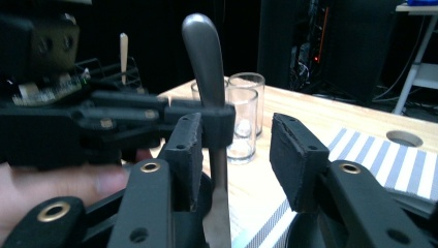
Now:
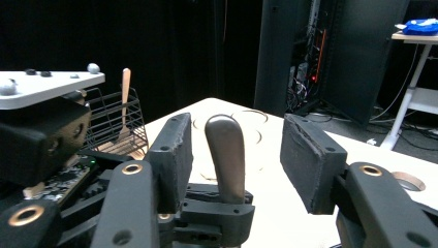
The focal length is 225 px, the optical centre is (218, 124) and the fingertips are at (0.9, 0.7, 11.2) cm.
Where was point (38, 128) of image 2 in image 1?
[27, 16]
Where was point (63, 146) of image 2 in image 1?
[54, 53]
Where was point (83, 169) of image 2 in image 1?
[74, 84]
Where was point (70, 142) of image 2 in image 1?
[61, 53]
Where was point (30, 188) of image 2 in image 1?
[24, 87]
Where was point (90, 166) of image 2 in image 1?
[81, 84]
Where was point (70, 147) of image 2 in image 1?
[62, 60]
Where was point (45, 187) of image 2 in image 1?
[40, 91]
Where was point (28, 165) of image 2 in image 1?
[19, 54]
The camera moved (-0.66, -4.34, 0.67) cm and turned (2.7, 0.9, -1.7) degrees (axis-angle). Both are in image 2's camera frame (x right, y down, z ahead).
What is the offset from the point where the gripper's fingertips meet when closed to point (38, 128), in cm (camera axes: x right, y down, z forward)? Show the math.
Match in image 1: (27, 16)
Lens distortion: small
With the camera's turn undone = (27, 16) rotated by (-2.7, -0.9, 1.7) degrees = (28, 22)
Disparity in y = 22 - 128 = -106 px
Pixels from centre = 22 - 124 = -102 px
Depth = (focal length * move down - pixels from centre * move ahead) / disparity = (225 * (-4.34) - (-102) * 0.67) / (-106) = (-976.5 - (-68.34)) / (-106) = -908.16 / (-106) = 8.6 cm
Right of the camera = (x - centre x) * depth / focal length = (38 - 218) * 8.6 / 225 = -6.9 cm
Down from the camera = (y - centre y) * depth / focal length = (128 - 124) * 8.6 / 225 = 0.2 cm
Offset = (right, down, depth) - fingertips = (-6.9, 0.2, 8.6) - (0.9, 0.7, 11.2) = (-7.8, -0.5, -2.6) cm
If I closed now, would that point be between the fingertips? no
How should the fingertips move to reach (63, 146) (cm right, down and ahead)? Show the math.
Match in image 1: (54, 53)
Lens distortion: small
With the camera's turn undone = (54, 53) rotated by (-2.7, -0.9, 1.7) degrees = (53, 59)
Disparity in y = 59 - 146 = -87 px
Pixels from centre = 59 - 124 = -65 px
Depth = (focal length * move down - pixels from centre * move ahead) / disparity = (225 * (-4.34) - (-65) * 0.67) / (-87) = (-976.5 - (-43.55)) / (-87) = -932.95 / (-87) = 10.7 cm
Right of the camera = (x - centre x) * depth / focal length = (63 - 218) * 10.7 / 225 = -7.4 cm
Down from the camera = (y - centre y) * depth / focal length = (146 - 124) * 10.7 / 225 = 1.0 cm
Offset = (right, down, depth) - fingertips = (-7.4, 1.0, 10.7) - (0.9, 0.7, 11.2) = (-8.3, 0.3, -0.5) cm
If I closed now, would that point be between the fingertips? no
